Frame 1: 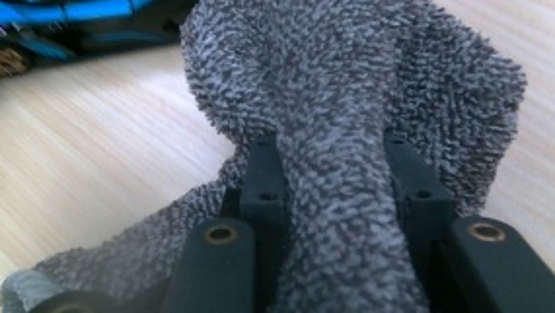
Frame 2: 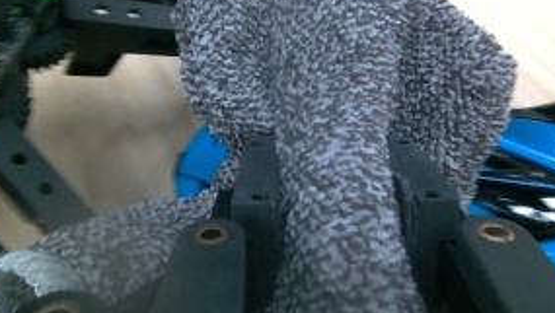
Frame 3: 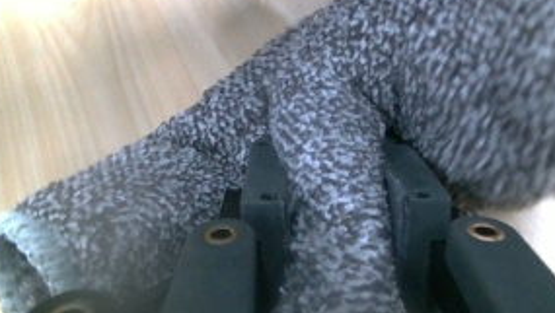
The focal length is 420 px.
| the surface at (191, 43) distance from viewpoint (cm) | 17 |
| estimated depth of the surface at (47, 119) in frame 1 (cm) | 17 |
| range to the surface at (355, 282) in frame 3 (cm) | 6 |
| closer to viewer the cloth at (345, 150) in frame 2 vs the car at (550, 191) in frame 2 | cloth |
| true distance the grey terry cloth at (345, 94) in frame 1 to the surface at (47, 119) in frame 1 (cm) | 13 |
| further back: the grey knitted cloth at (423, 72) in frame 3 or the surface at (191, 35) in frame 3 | surface at (191, 35) in frame 3 |
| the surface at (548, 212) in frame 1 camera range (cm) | 14 |
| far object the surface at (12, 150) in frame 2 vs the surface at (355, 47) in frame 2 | surface at (12, 150) in frame 2 |
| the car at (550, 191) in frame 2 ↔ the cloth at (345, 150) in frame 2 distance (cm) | 11 |
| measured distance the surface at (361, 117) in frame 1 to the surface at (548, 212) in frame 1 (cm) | 10 |
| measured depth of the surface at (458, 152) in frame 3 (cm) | 7 |
